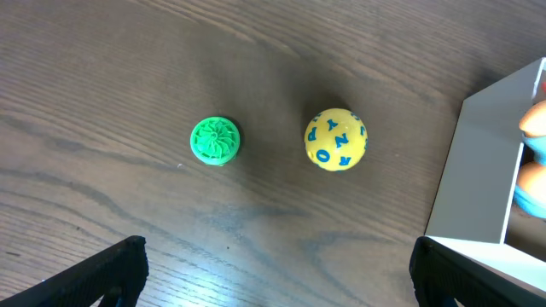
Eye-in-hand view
gripper opening for the yellow ball at (x=336, y=132) ... 6.1 cm
the green ridged toy at (x=215, y=139) depth ... 28.9 cm
gripper opening for the green ridged toy at (x=215, y=139) ... 5.2 cm
line length the yellow ball at (x=336, y=132) to the green ridged toy at (x=215, y=139) ... 12.3 cm
